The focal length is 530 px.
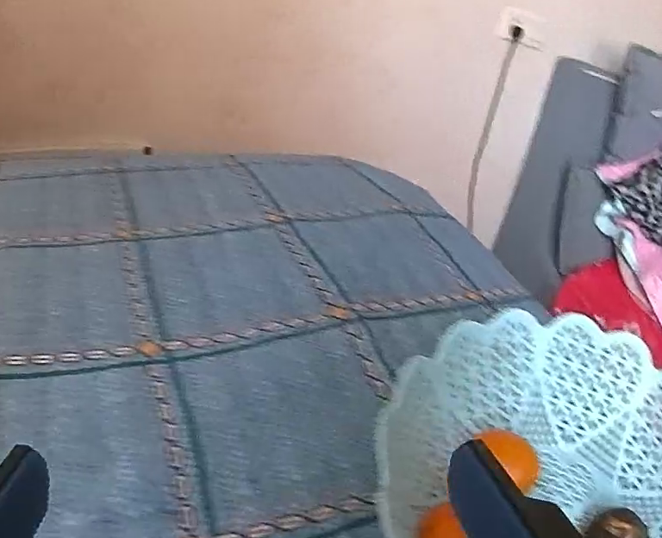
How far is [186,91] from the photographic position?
109.1cm

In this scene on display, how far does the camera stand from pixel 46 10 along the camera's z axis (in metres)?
0.867

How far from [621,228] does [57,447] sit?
148.1 cm

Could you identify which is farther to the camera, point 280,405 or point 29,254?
point 29,254

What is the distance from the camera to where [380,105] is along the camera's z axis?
4.269 feet

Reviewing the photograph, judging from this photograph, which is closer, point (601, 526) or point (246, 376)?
point (601, 526)

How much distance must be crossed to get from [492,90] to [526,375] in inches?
50.88

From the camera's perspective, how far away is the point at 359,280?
395 millimetres

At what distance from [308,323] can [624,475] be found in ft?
0.746

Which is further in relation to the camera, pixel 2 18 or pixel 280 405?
pixel 2 18

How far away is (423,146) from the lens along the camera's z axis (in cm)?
142.5

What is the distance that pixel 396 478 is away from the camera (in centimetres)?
21.6

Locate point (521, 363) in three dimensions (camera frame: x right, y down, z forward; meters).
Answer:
(0.116, 0.054, 0.300)

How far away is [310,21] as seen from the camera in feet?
3.642

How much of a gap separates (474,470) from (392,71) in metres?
1.280

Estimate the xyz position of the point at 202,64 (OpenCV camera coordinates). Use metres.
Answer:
(-0.265, -0.449, 1.070)

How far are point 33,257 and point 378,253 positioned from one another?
268 millimetres

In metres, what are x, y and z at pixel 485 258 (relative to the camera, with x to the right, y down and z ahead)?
(0.146, -0.011, 0.484)

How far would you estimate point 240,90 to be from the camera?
3.745 ft

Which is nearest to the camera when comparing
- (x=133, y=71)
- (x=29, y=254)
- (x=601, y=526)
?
(x=601, y=526)

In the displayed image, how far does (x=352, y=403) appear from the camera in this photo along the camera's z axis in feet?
0.979

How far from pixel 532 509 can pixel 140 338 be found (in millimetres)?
265

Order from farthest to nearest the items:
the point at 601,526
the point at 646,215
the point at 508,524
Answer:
the point at 646,215
the point at 601,526
the point at 508,524
